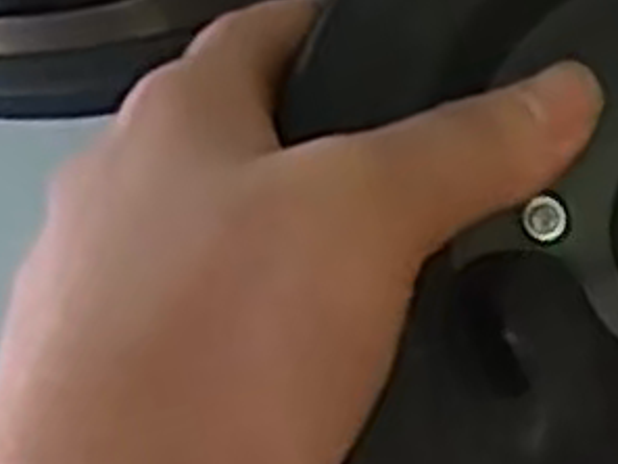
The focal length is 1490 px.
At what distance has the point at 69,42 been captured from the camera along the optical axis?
1.951 ft

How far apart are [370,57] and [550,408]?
65 millimetres

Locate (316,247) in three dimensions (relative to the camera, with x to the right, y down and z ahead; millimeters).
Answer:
(1, 2, 204)

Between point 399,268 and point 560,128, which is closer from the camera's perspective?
point 399,268

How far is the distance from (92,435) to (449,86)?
8.5 cm

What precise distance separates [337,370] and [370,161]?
1.17 inches

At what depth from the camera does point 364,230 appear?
0.208m

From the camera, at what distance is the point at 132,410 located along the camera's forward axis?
0.201 meters

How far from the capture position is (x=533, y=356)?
24.4 centimetres

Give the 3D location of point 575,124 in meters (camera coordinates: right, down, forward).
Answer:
(0.044, -0.018, 0.246)

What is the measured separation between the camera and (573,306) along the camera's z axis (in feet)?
0.813

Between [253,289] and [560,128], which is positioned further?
[560,128]

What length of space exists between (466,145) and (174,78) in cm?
4.7

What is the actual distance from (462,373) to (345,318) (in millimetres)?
43

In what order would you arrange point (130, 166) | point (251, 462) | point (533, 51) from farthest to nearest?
point (533, 51) > point (130, 166) > point (251, 462)

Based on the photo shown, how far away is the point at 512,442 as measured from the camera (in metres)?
0.243

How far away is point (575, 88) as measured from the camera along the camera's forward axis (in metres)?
0.248

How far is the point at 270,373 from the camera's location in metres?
0.200

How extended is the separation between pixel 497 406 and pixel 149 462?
2.67 inches

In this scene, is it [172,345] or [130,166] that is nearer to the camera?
[172,345]

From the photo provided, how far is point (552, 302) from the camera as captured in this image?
0.809ft

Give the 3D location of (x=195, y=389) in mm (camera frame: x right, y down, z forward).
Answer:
(-15, 21, 200)

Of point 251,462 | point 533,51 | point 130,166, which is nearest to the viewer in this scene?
point 251,462
